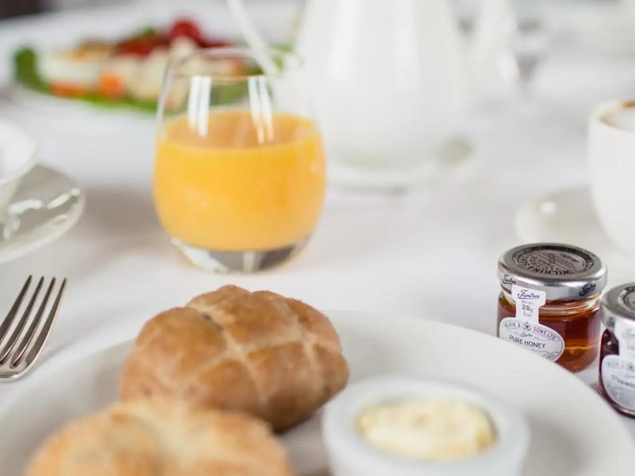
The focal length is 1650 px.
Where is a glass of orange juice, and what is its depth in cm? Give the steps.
Location: (237, 159)
Endpoints: (232, 49), (244, 270)
Size in pixels = sqrt((244 - 232)^2 + (270 - 49)^2) = 221 px
True size: about 10.7 cm
Depth = focal length * true size / size in pixels = 1650 * 10.7 / 221 = 79.9 cm
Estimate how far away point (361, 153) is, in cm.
93.5
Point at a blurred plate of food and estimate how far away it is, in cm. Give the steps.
Location: (106, 68)
Endpoints: (12, 87), (226, 44)
Size in pixels = sqrt((226 - 12)^2 + (87 - 44)^2) = 218 px
True size: about 14.9 cm
Depth = focal length * true size / size in pixels = 1650 * 14.9 / 218 = 112.8 cm
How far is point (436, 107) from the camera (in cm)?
93.0
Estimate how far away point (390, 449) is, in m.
0.586
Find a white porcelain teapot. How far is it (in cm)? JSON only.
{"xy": [374, 23], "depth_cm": 91.2}
